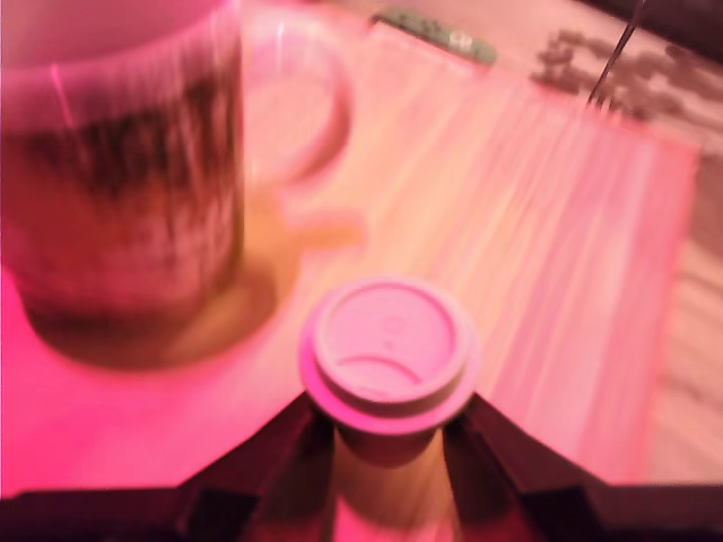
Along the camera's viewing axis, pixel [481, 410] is 0.10 metres out.
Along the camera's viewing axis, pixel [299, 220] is 0.18 metres out.
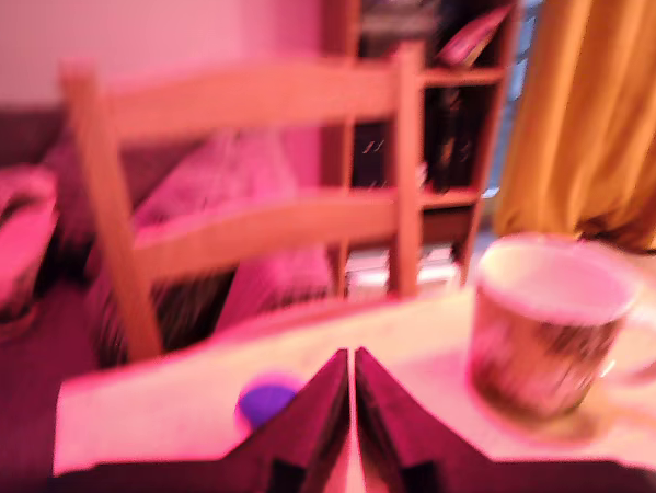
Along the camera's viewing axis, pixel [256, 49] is 1.26 metres out.
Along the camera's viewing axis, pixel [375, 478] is 0.09 metres out.
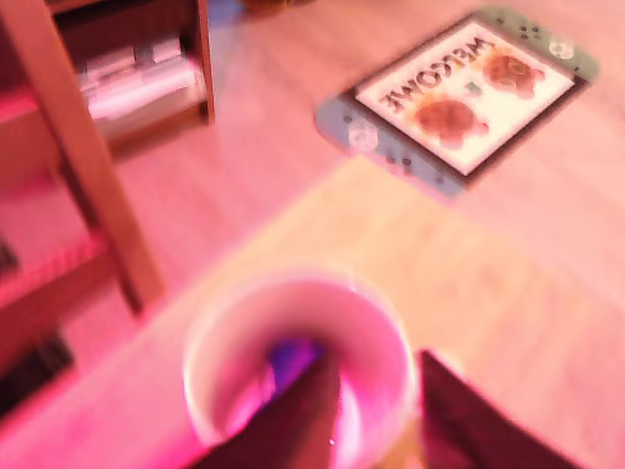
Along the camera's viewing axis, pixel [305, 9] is 1.75 metres out.
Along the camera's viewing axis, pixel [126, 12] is 1.11 metres out.
